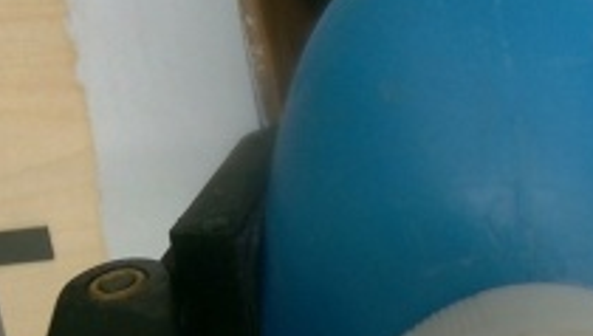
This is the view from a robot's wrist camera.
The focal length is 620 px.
Estimate the camera's range to the point at <26, 247>. A rough figure will do.
~16 inches
What is the depth value of the point at <207, 125>? A rough figure will do.
~14 inches
Let me know the depth of the point at <286, 286>. A rough figure will do.
~3 inches
What's the z-distance of the point at <430, 72> from the camera? A rough figure will do.
~3 inches
Depth estimate for the point at <18, 216>, please. A rough figure will do.
~16 inches
What's the camera depth reading for the point at <391, 83>? A rough figure will do.
~3 inches
what is distance of the point at <66, 328> to the camera
A rough figure will do.
~3 inches
